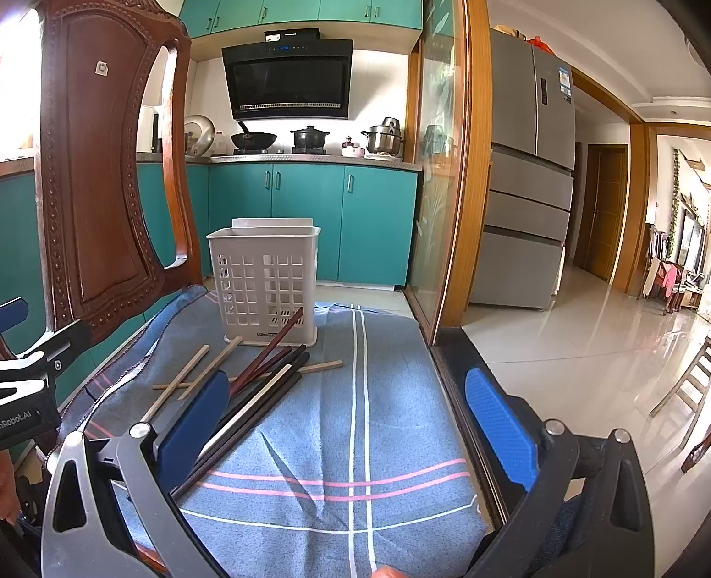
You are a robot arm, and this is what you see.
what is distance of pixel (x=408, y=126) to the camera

Its depth is about 71.3 inches.

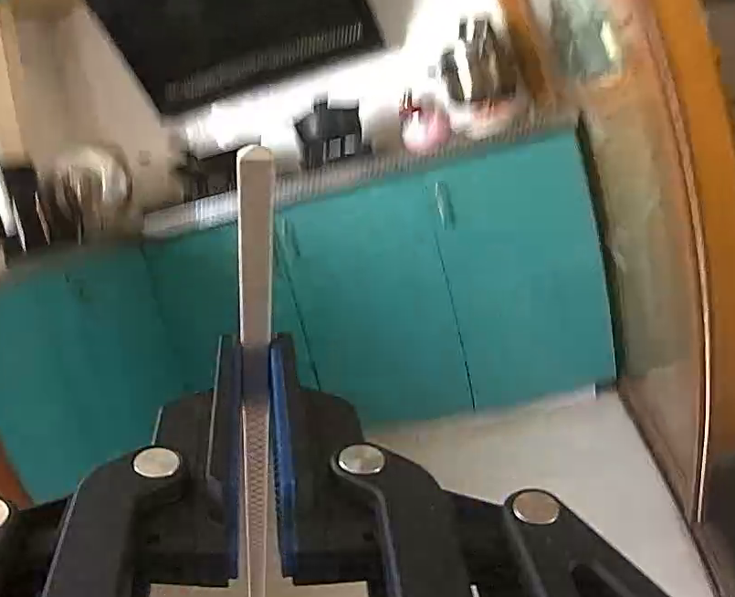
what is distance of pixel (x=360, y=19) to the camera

Its depth is about 66.5 inches.

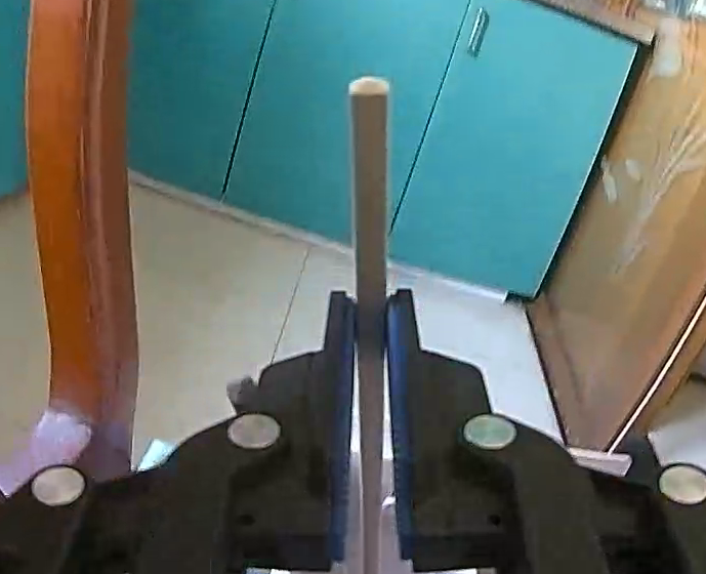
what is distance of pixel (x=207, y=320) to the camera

Its depth is about 48.5 inches.

